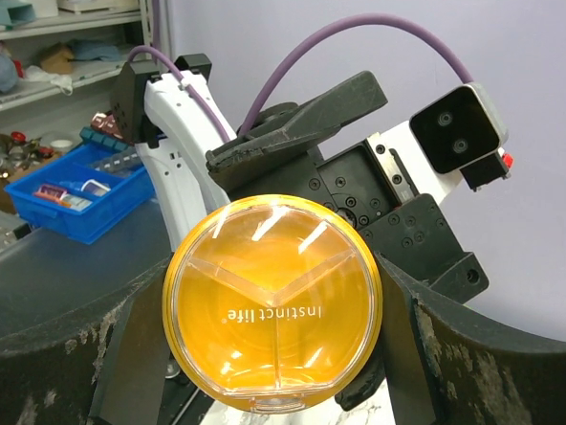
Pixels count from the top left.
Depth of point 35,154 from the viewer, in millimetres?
1992 mm

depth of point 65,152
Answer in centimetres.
213.3 cm

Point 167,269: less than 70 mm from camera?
no

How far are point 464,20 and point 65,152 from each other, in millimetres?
2198 mm

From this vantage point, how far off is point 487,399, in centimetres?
5.9 cm

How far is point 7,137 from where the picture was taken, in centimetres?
199.6 cm

